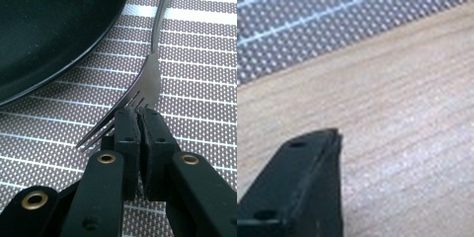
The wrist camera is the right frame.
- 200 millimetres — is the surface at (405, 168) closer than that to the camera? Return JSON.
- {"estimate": true}
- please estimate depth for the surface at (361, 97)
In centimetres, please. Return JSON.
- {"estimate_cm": 13}
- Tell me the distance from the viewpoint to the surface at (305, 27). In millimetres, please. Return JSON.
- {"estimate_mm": 140}
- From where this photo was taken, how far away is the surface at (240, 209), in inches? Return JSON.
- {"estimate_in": 3}
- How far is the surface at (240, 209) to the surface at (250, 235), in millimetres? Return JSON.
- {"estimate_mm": 5}
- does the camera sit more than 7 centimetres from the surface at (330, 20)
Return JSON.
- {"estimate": true}
